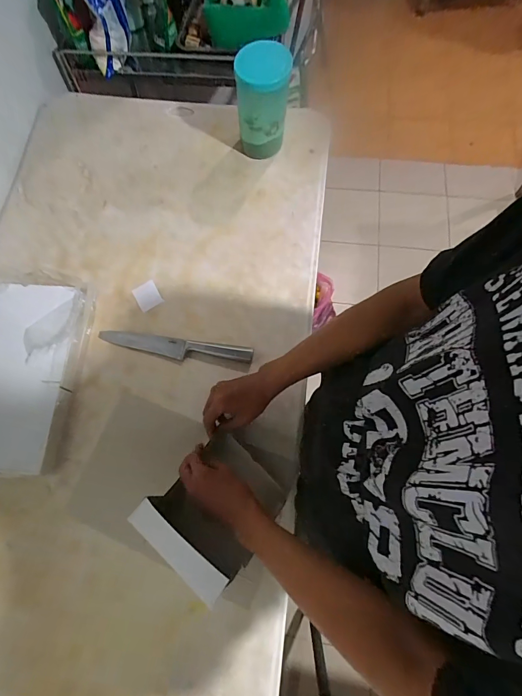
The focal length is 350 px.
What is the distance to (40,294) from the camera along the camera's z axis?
26.14 inches

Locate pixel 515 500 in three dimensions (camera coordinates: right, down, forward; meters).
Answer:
(0.126, 0.077, 0.196)

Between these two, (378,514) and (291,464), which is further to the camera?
(291,464)

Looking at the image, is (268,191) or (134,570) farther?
(268,191)

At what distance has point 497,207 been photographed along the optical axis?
5.550 feet

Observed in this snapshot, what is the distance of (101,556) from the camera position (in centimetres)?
58.3

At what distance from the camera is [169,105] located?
2.762 feet

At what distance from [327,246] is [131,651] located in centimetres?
141.8

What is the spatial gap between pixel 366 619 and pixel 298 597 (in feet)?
0.242

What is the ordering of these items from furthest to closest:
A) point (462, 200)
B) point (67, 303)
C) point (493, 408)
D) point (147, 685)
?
point (462, 200) → point (67, 303) → point (147, 685) → point (493, 408)

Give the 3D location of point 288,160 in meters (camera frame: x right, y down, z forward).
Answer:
(0.057, -0.429, 0.815)

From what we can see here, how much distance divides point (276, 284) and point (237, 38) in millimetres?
704

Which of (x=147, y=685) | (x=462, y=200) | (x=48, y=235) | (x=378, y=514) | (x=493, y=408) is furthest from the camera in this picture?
(x=462, y=200)

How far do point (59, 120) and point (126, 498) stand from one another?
889 mm

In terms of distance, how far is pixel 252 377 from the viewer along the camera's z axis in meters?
0.593

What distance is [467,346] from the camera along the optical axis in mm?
256

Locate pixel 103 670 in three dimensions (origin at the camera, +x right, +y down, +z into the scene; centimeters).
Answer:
(-25.1, 50.6, 53.7)

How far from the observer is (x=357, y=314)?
49.2 centimetres

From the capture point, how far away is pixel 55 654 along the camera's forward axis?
53.9 cm

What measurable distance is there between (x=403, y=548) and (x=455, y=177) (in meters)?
1.841

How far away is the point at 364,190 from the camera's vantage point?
165.5cm

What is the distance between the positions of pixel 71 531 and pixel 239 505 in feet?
1.071

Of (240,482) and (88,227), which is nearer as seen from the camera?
(240,482)
